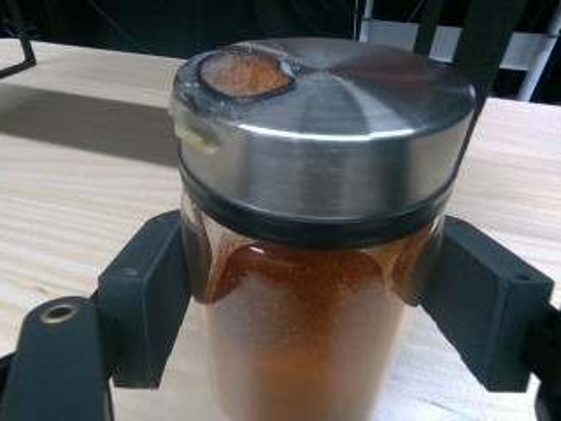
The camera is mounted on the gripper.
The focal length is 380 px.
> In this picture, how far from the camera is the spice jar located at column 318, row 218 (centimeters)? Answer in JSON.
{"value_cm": 6.1}
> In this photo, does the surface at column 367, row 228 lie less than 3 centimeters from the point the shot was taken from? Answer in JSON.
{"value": false}
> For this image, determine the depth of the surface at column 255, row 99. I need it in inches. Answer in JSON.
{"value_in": 2.5}
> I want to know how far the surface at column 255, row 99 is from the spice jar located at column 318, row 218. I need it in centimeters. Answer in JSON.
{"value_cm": 2.3}
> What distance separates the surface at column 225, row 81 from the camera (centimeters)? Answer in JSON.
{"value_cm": 7.0}
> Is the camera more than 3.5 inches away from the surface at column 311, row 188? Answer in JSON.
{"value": false}
